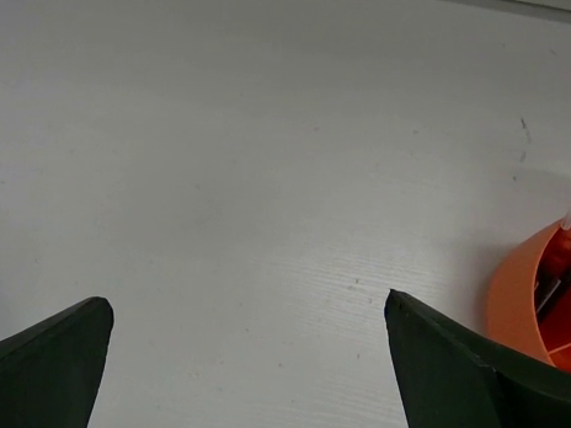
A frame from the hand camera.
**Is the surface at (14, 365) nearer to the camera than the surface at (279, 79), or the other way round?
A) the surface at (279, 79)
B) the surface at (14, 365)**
B

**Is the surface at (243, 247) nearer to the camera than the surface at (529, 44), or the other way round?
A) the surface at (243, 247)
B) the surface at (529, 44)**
A

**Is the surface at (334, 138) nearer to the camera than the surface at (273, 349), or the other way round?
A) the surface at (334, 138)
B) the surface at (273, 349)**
B

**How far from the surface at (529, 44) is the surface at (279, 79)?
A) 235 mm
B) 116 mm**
A

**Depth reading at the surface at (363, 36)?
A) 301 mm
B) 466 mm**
B

